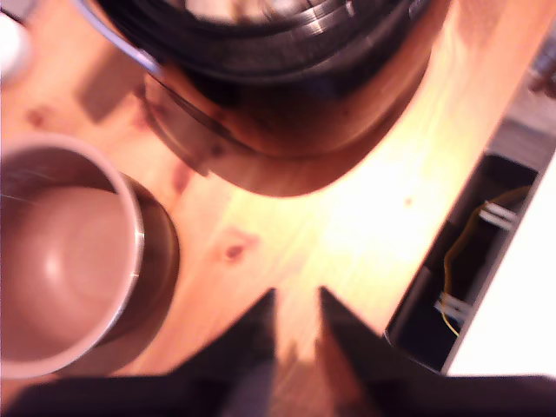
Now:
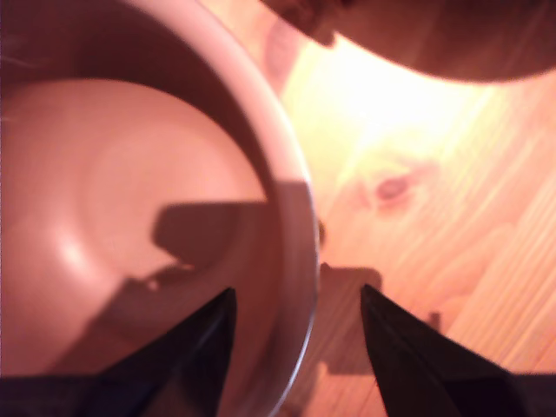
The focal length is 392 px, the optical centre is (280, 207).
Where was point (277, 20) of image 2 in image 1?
[180, 162]
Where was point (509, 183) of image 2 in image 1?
[295, 250]
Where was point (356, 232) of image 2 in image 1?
[213, 276]
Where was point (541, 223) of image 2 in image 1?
[313, 273]
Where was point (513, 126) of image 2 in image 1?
[296, 219]
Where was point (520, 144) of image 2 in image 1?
[300, 229]
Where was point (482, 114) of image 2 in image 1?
[281, 212]
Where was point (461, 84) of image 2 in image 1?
[270, 197]
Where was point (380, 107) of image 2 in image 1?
[230, 207]
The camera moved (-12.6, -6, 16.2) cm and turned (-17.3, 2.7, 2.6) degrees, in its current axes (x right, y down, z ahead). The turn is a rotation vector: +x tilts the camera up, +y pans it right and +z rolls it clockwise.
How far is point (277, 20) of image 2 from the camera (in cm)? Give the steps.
Same point in image 1: (180, 162)
Lens distortion: small
Without the rotation = (180, 162) rotated by (17.3, -2.7, -2.6) degrees = (145, 38)
Parallax in x = 145 - 277 = -132 px
Pixels from centre = 145 - 280 = -135 px
Depth = (focal length · move right - pixels from centre · move ahead) / parallax = (392 · (-12.6) - (-135) · 16.2) / (-132) = (-4939.2 - (-2187)) / (-132) = -2752.2 / (-132) = 20.8 cm
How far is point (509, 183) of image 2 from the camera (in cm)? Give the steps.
Same point in image 1: (295, 250)
Lens distortion: small
Without the rotation = (295, 250) rotated by (17.3, -2.7, -2.6) degrees = (276, 130)
Parallax in x = 276 - 509 = -233 px
Pixels from centre = 276 - 280 = -4 px
Depth = (focal length · move right - pixels from centre · move ahead) / parallax = (392 · (-12.6) - (-4) · 16.2) / (-233) = (-4939.2 - (-64.8)) / (-233) = -4874.4 / (-233) = 20.9 cm
